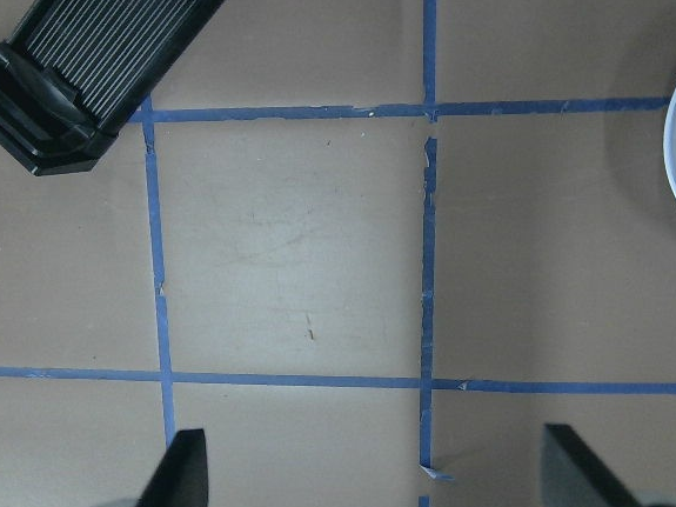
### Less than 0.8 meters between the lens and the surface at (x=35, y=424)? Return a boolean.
true

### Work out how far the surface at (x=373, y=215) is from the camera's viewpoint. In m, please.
0.463 meters

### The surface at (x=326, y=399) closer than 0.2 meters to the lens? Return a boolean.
false

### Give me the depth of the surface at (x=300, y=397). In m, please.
0.503 meters

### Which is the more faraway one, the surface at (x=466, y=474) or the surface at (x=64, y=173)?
the surface at (x=466, y=474)

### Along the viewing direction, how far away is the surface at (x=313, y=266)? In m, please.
0.477 meters

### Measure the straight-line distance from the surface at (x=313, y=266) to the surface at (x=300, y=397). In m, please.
0.124 meters

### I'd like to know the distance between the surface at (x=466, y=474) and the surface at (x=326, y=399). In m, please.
0.145 meters

